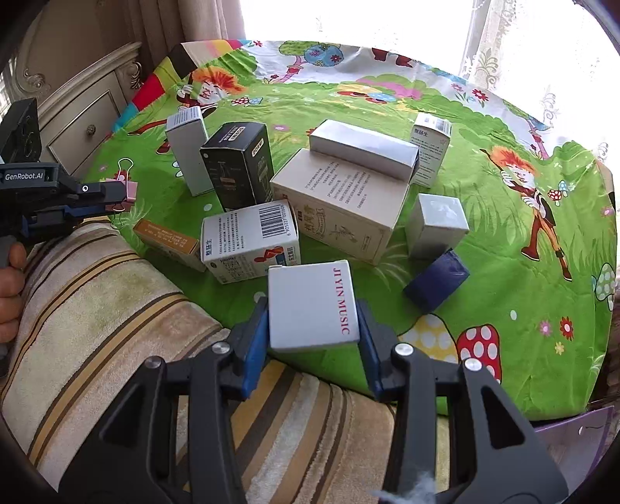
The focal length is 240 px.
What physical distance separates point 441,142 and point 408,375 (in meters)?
0.207

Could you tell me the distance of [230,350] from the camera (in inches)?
2.97

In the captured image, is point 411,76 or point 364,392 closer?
point 364,392

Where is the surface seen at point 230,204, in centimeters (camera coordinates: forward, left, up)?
(19.1, 7.0, 3.0)

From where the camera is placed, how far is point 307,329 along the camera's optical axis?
0.328ft

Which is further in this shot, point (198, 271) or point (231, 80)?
point (231, 80)

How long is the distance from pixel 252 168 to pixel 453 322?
19.3 centimetres

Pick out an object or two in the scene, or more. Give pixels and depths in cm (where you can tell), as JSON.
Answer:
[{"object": "black box", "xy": [236, 170], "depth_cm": 15.7}, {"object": "striped towel", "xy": [97, 310]}, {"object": "white box", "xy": [312, 306], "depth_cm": 10.5}, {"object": "pink clip", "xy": [128, 189], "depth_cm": 15.0}, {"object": "orange box", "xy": [166, 239], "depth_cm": 16.8}, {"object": "big beige box", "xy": [337, 202], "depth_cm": 15.9}]

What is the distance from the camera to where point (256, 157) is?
16.1 centimetres

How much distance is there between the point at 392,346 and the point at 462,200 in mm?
223

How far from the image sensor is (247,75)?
0.436 meters

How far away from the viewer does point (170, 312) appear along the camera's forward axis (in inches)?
5.08

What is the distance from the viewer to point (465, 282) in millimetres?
177

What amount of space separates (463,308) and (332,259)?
0.393 feet

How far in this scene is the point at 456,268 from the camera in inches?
6.26

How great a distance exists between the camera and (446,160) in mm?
272

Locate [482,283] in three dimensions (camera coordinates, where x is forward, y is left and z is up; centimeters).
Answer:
(17.5, -15.3, -3.9)

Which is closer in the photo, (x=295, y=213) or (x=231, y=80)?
(x=295, y=213)
